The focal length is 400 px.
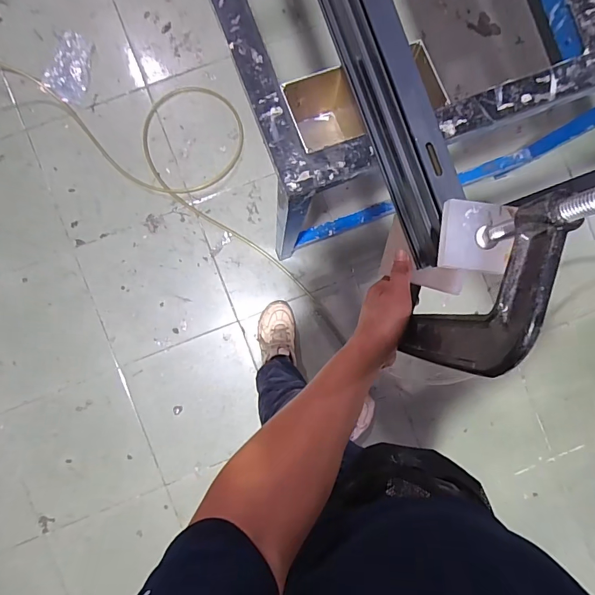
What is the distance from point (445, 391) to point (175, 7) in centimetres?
148.8

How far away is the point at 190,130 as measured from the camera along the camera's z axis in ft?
4.16

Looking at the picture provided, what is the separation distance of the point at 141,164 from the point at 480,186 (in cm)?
110.1

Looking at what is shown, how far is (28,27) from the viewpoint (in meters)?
1.22

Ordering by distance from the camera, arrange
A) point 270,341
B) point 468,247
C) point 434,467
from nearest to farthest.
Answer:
point 468,247 → point 434,467 → point 270,341

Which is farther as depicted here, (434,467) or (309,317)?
(309,317)

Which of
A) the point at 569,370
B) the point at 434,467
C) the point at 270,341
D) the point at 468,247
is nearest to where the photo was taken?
the point at 468,247

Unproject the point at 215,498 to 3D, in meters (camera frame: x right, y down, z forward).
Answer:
(-0.068, 0.166, 0.332)

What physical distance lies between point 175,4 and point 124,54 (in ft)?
0.73

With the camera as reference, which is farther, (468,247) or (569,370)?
(569,370)

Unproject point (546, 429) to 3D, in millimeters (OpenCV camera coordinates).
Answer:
(820, 433, 1323)

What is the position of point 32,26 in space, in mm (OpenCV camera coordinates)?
(-805, -825, 1223)

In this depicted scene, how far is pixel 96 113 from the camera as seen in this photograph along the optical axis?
1.24 m

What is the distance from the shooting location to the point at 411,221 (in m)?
0.47

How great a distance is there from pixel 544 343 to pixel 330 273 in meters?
0.75

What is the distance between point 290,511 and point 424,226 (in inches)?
12.23

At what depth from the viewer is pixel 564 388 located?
1.33 metres

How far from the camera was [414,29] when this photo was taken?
4.384 feet

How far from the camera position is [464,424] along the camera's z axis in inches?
51.38

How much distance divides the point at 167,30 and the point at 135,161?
1.406 ft

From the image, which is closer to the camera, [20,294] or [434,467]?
[434,467]

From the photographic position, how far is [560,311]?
1.33 metres

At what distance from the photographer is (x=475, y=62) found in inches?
52.70
